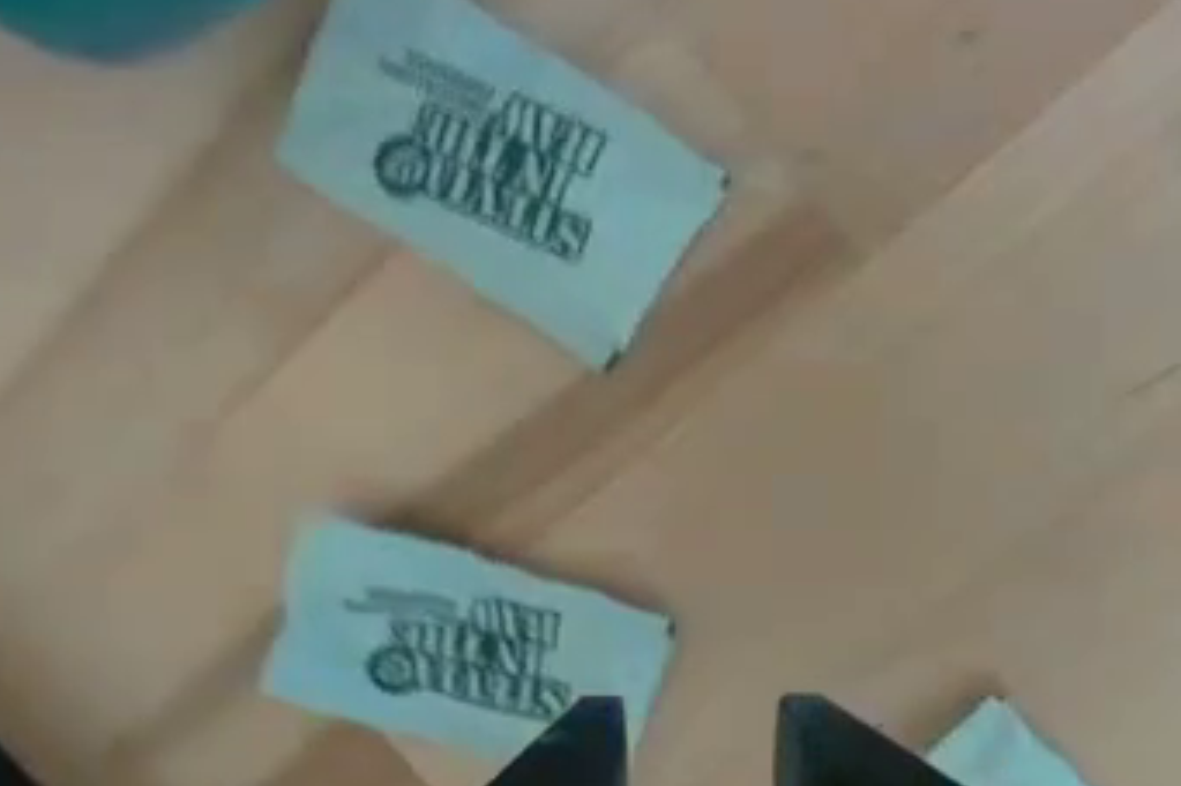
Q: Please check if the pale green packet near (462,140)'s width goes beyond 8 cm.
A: No
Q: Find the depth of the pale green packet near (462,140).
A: 15.8 cm
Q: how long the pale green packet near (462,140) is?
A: 6.0 cm
